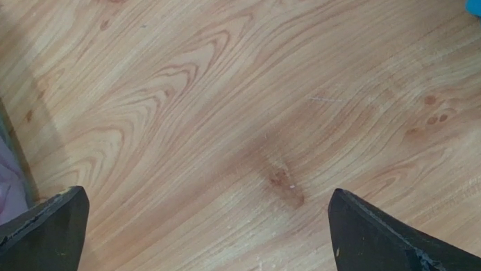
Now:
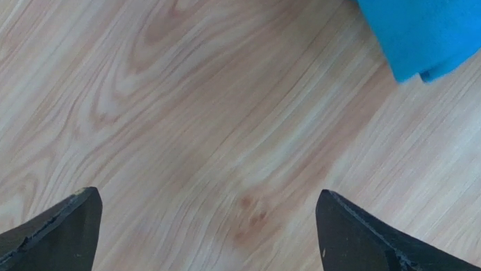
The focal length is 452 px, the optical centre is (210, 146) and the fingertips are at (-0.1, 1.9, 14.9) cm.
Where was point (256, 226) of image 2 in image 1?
[433, 126]
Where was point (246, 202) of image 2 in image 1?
[430, 100]
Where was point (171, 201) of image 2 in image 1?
[353, 82]
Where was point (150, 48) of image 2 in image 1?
out of view
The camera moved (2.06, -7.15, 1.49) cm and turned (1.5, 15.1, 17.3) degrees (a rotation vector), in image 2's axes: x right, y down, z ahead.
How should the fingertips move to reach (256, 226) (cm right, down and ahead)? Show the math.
In image 1: (433, 126)
Lens distortion: small
Corrected for the turn = (433, 126) rotated by (-1.5, -15.1, -17.3) degrees = (288, 96)
Parallax in y = 96 − 226 = -130 px
Pixels from centre = 96 − 146 = -50 px
Depth = (focal length × move down − pixels from centre × move ahead) ÷ parallax = (452 × (-7.15) − (-50) × 1.49) ÷ (-130) = (-3231.8 − (-74.5)) ÷ (-130) = -3157.3 ÷ (-130) = 24.3 cm
Right of the camera = (x − centre x) × depth ÷ focal length = (256 − 210) × 24.3 ÷ 452 = 2.5 cm
Down from the camera = (y − centre y) × depth ÷ focal length = (226 − 146) × 24.3 ÷ 452 = 4.3 cm
Offset = (right, down, depth) − fingertips = (2.5, 4.3, 24.3) − (-0.1, 1.9, 14.9) = (2.6, 2.4, 9.4) cm
Is that point where the fingertips would close? no
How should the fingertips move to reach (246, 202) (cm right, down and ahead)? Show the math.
In image 1: (430, 100)
Lens distortion: small
Corrected for the turn = (430, 100) rotated by (-1.5, -15.1, -17.3) degrees = (278, 74)
Parallax in y = 74 − 202 = -128 px
Pixels from centre = 74 − 146 = -72 px
Depth = (focal length × move down − pixels from centre × move ahead) ÷ parallax = (452 × (-7.15) − (-72) × 1.49) ÷ (-128) = (-3231.8 − (-107.28)) ÷ (-128) = -3124.52 ÷ (-128) = 24.4 cm
Right of the camera = (x − centre x) × depth ÷ focal length = (246 − 210) × 24.4 ÷ 452 = 1.9 cm
Down from the camera = (y − centre y) × depth ÷ focal length = (202 − 146) × 24.4 ÷ 452 = 3.0 cm
Offset = (right, down, depth) − fingertips = (1.9, 3.0, 24.4) − (-0.1, 1.9, 14.9) = (2.0, 1.1, 9.5) cm
Is that point where the fingertips would close? no
